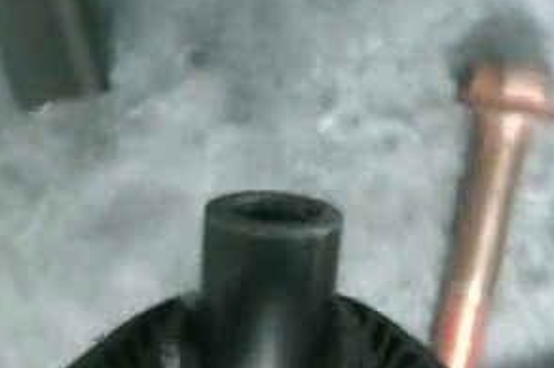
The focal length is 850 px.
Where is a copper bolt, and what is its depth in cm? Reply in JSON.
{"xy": [507, 97], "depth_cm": 15.5}
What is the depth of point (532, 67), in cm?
16.7
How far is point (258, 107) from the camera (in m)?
0.165
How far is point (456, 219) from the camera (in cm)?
17.2
